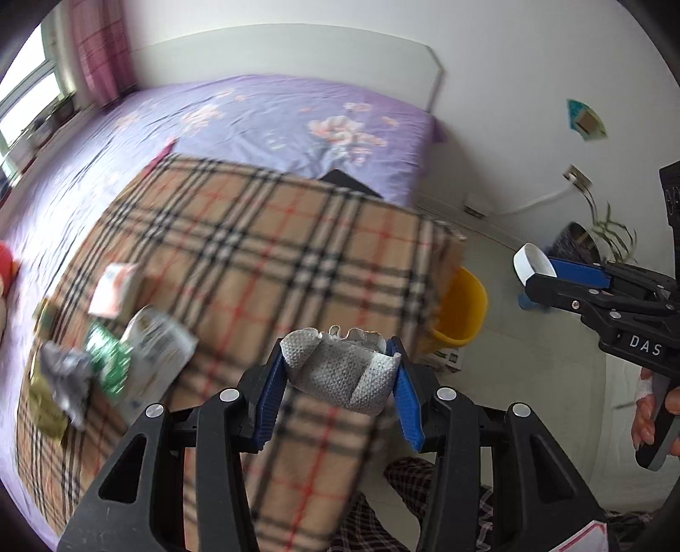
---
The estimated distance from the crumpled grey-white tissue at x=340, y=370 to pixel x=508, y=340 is 1.163 metres.
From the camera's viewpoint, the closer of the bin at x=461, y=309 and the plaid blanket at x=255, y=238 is the plaid blanket.
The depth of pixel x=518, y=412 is 0.060 metres.
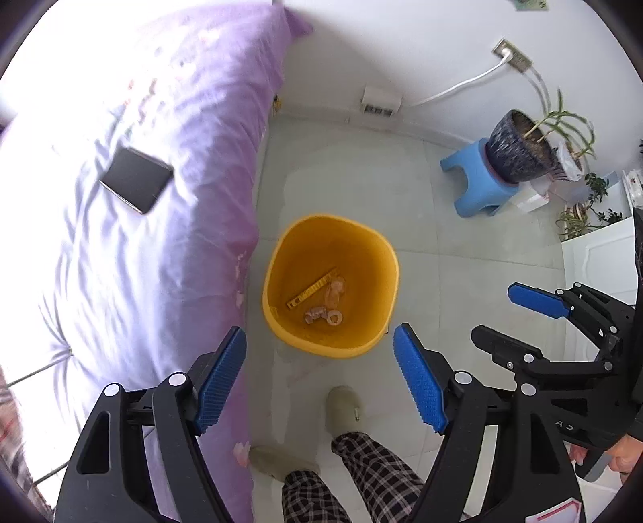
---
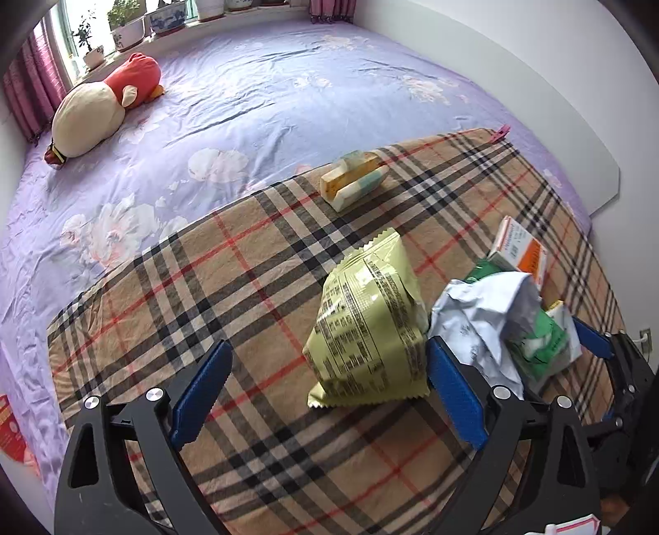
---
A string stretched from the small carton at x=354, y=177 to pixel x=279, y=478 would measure 0.188 metres.
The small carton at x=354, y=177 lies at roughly 0.159 metres from the camera.
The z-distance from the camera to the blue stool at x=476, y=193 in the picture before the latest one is 0.745 metres.
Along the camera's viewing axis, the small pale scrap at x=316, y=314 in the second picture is 0.568 metres out.
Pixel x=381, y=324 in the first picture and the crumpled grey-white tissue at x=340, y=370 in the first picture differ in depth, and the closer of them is the crumpled grey-white tissue at x=340, y=370 in the first picture.
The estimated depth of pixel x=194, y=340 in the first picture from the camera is 0.156 metres.
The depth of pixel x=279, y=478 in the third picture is 0.099 metres.
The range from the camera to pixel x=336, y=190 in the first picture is 0.239 metres.
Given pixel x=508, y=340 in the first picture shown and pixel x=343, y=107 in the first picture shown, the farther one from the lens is pixel x=508, y=340 in the first picture shown.
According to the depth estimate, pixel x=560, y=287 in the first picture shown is 0.112 metres from the camera.
